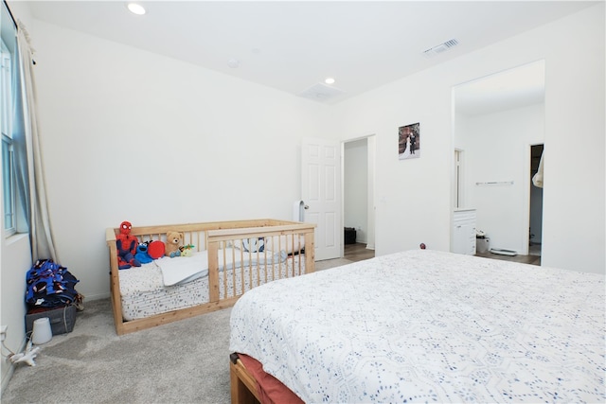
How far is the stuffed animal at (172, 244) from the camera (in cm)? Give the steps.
Edge pixels: (174, 231), (174, 256)
True size ≈ 28.4 cm
Size in the image = 256 - 231 = 25 px
Focal length ≈ 270 px
Distance = focal length · true size / size in the image = 270 · 28.4 / 25 = 306.7 cm
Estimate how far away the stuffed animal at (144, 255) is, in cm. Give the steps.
Edge pixels: (144, 242), (144, 264)
True size ≈ 22.0 cm
Size in the image = 264 - 242 = 22 px
Distance = focal length · true size / size in the image = 270 · 22.0 / 22 = 270.0 cm
